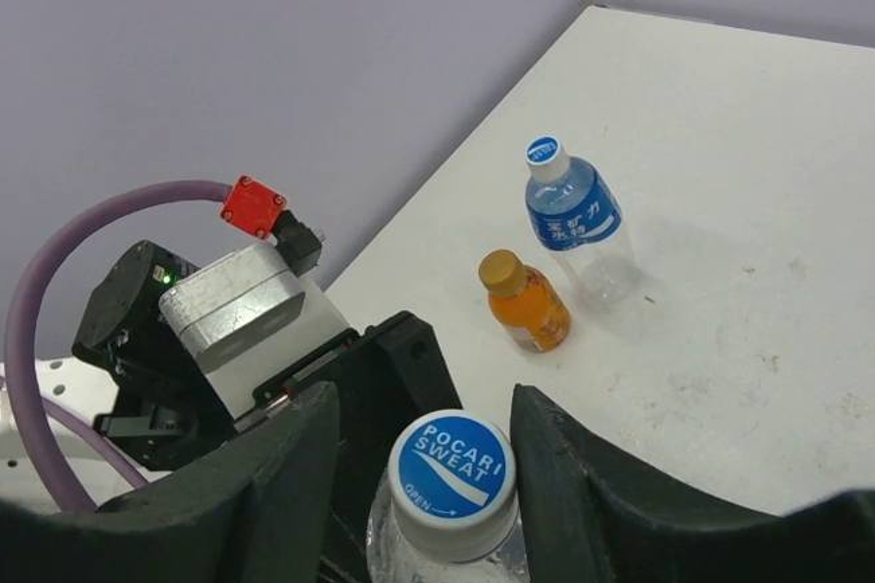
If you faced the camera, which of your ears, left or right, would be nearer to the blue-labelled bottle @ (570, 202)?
Left.
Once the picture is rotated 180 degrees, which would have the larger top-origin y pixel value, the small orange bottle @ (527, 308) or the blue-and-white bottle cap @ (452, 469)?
The small orange bottle.
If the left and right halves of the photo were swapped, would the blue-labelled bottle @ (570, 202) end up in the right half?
No.
